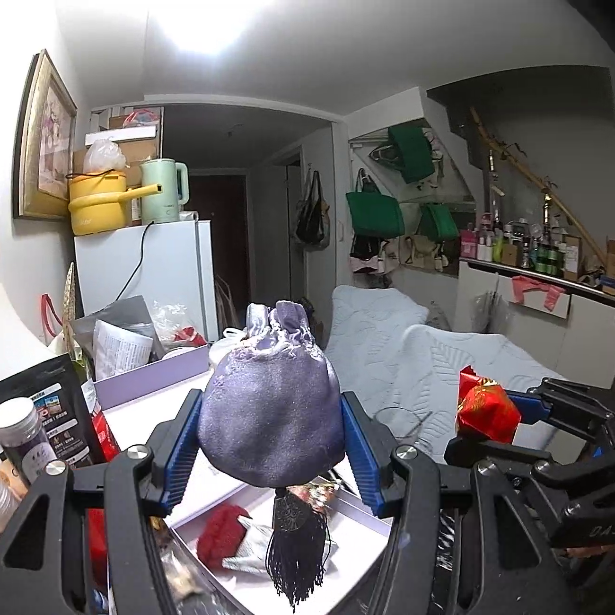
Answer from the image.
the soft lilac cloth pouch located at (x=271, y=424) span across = 50 millimetres
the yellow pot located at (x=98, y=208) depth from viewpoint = 793 millimetres
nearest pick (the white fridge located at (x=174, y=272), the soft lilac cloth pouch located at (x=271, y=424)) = The soft lilac cloth pouch
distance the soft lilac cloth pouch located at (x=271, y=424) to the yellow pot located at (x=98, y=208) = 986 millimetres
